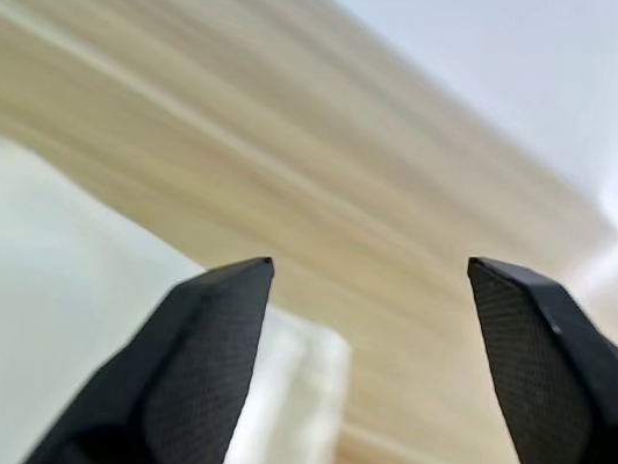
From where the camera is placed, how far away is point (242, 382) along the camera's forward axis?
0.083 m

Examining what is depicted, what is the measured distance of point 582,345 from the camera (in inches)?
2.18

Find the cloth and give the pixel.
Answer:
(51, 290)

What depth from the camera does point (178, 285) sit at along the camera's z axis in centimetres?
7.6

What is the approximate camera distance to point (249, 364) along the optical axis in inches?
3.42

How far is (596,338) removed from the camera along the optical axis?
0.184ft

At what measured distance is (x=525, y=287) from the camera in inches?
2.62

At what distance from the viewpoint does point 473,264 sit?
0.093 metres

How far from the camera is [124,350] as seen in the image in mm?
60
